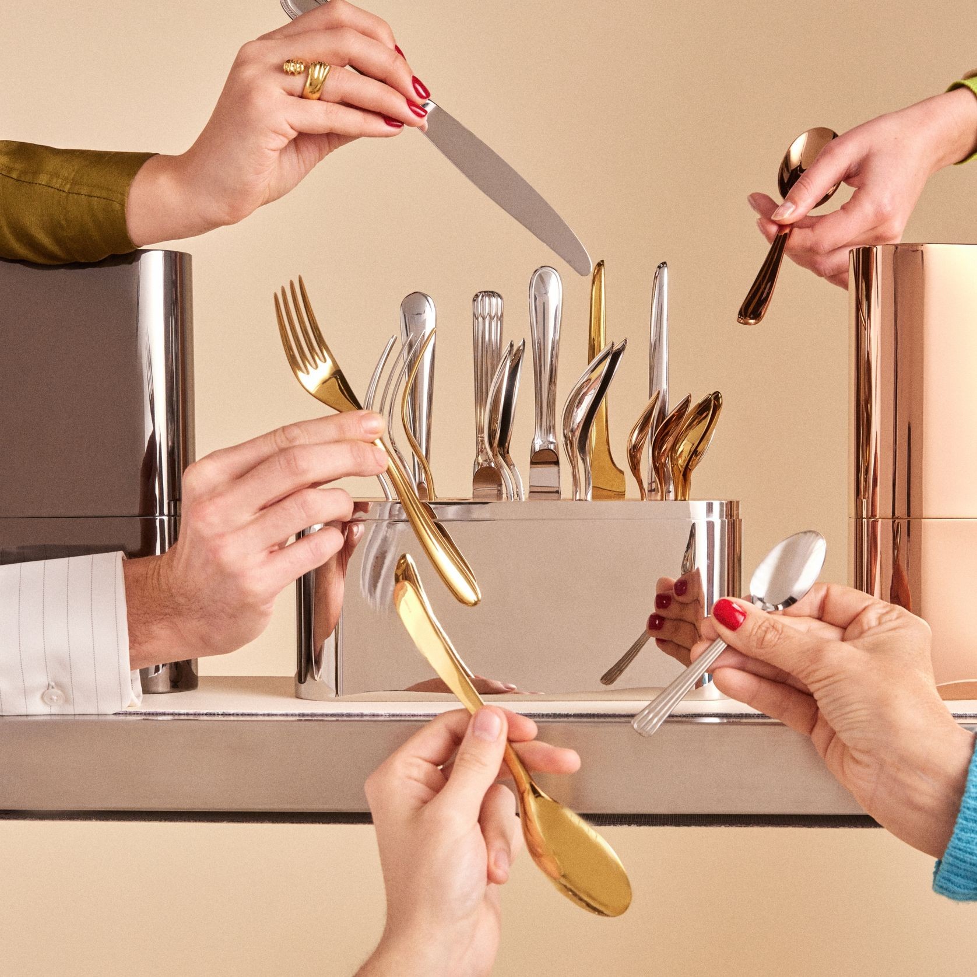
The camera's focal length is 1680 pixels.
how long is the gold spoon at (537, 808) actually, not in the image
Report lengths in millimeters. 206
The length of the polished silver cutlery holder at (526, 593) is what, in millimeters? 246
Length of the gold fork at (342, 399) (longest side), in millimeters? 205
From this vantage point, how far off is the polished silver cutlery holder at (526, 593), in millimeters? 926
